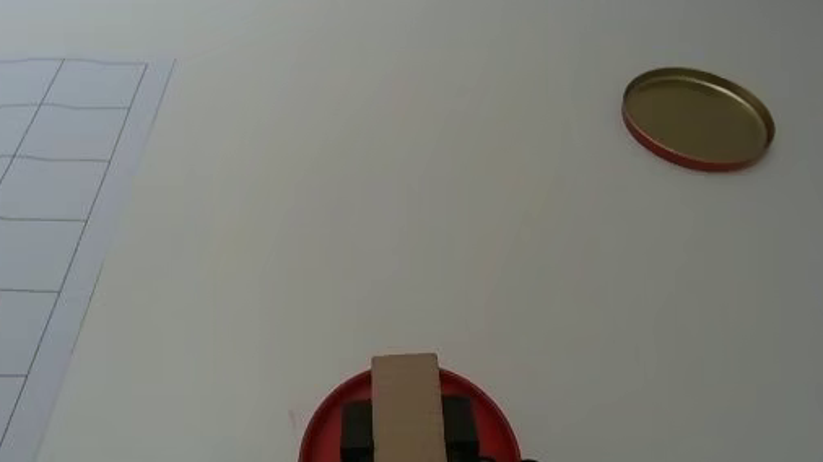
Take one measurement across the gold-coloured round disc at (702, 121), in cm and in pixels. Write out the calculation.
True size ≈ 6.7 cm
Opposite edges: (621, 101), (773, 139)
Size in pixels = √((773 - 621)² + (139 - 101)²) = 157 px
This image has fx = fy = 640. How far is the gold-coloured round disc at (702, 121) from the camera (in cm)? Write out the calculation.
Depth = focal length × true size / size in pixels = 640 × 6.7 / 157 = 27.3 cm
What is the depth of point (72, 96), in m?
0.290
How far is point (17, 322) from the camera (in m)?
0.219
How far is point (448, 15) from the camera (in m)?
0.339
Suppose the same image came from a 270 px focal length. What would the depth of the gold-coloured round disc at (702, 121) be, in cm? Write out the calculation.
Depth = focal length × true size / size in pixels = 270 × 6.7 / 157 = 11.5 cm
